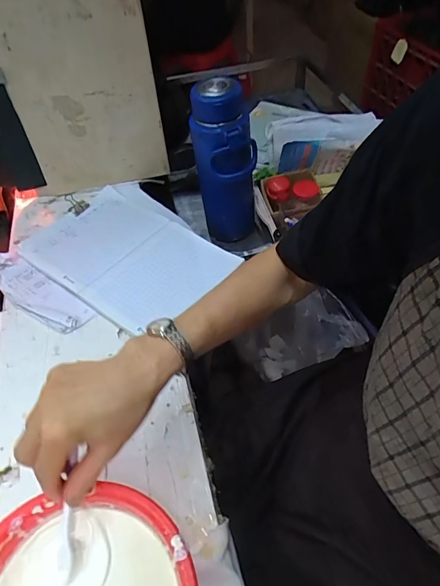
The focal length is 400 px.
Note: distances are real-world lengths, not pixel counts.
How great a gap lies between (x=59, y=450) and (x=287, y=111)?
1.041 meters

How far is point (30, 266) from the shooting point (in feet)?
2.055

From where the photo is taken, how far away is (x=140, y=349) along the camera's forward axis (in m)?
0.354

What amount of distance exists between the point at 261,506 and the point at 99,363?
0.894 feet

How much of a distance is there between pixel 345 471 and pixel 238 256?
0.337 m

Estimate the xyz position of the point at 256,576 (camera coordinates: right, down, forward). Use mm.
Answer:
(40, 308, 434)

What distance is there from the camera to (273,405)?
52.3 centimetres

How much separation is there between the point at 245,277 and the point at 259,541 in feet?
0.985

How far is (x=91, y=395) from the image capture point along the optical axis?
316 mm

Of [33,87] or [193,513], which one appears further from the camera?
[33,87]

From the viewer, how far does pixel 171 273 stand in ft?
2.022

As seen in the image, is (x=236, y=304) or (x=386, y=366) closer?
(x=386, y=366)

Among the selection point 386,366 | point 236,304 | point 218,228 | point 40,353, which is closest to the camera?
point 386,366

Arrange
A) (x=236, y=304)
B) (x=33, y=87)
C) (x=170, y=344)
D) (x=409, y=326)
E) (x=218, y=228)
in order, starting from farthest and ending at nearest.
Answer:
(x=218, y=228) → (x=33, y=87) → (x=236, y=304) → (x=170, y=344) → (x=409, y=326)

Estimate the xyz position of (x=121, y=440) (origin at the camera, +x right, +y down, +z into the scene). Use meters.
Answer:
(-0.082, 0.122, 0.333)

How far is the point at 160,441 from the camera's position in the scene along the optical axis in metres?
0.453

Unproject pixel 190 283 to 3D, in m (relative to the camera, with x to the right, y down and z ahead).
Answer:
(-0.045, -0.014, 0.607)

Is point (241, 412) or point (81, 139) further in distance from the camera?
point (81, 139)

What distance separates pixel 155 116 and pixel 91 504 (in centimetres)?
58.9

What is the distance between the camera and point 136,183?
0.766 meters

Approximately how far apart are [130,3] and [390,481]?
68.1cm

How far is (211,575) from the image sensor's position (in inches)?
14.32

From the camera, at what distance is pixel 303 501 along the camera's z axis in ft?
1.521
